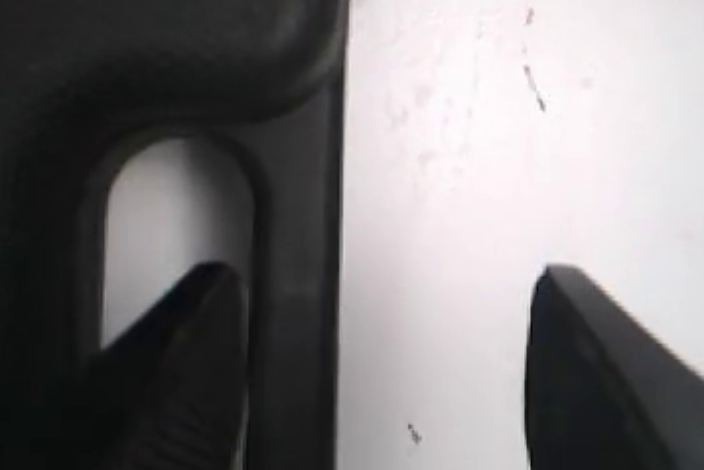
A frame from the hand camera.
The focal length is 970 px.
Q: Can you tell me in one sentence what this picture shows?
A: Two dark gripper fingers are spread over a scuffed white surface, with a black object that has a rounded slot on the left.
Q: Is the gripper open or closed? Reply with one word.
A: Open
Q: How far must I translate sideways so my jaws align with the spot seen at (294, 334) (m)?
A: left by 0.013
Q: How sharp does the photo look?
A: Soft and somewhat blurry
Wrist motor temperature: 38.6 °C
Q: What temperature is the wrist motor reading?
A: The wrist motor temperature reads 38.6 °C.
